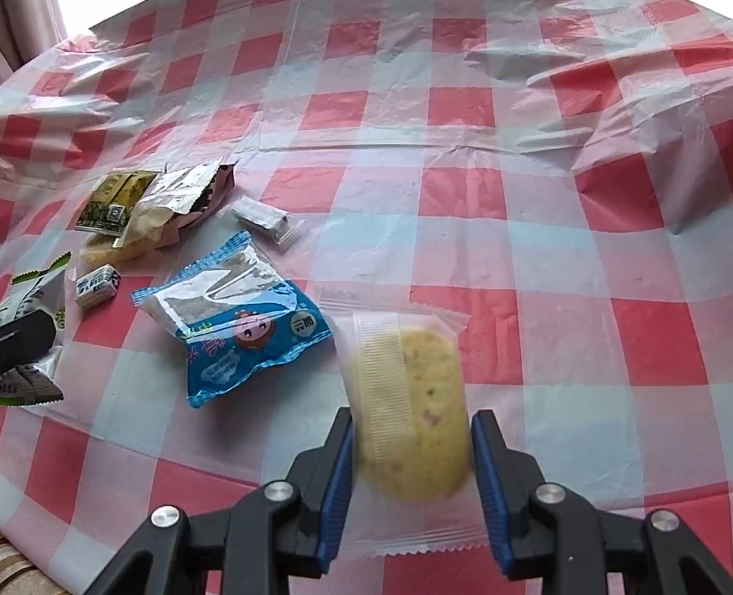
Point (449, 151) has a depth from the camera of 277 millimetres.
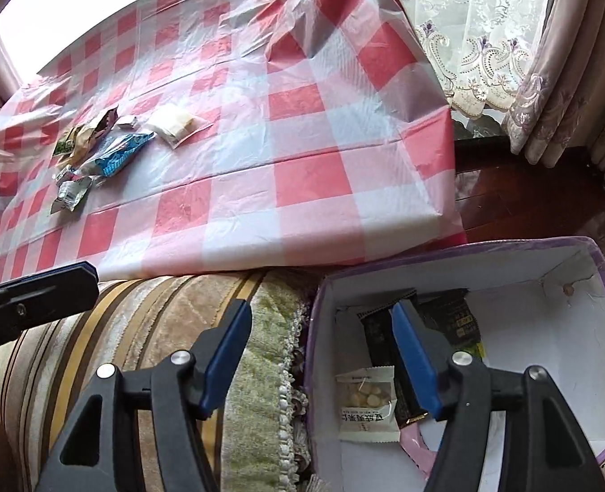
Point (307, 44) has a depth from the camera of 281 millimetres.
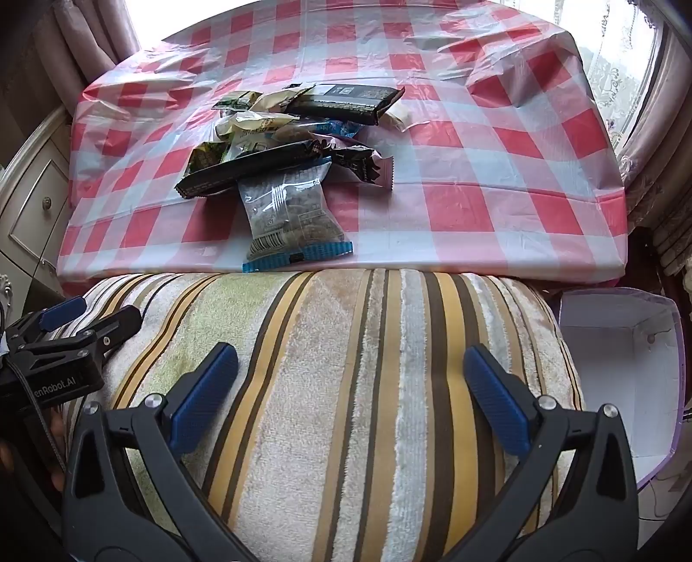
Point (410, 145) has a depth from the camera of 252 millimetres.
